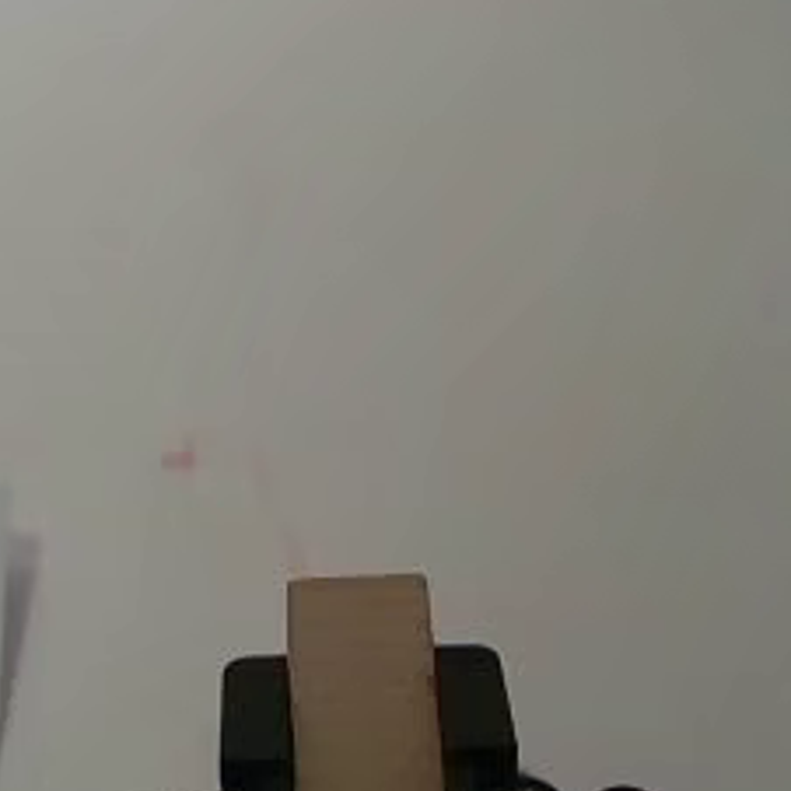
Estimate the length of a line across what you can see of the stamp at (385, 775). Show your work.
True size ≈ 1.6 cm
Opposite edges: (297, 780), (443, 773)
Apparent size = √((443 − 297)² + (780 − 773)²) = 146 px
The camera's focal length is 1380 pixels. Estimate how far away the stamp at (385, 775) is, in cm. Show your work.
Distance from the camera = focal length × true size ÷ apparent size = 1380 × 1.6 ÷ 146 = 15.1 cm
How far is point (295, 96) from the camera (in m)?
0.336
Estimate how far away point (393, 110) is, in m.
0.333
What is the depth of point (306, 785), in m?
0.150
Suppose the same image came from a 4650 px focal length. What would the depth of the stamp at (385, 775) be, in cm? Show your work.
Distance from the camera = focal length × true size ÷ apparent size = 4650 × 1.6 ÷ 146 = 51.0 cm
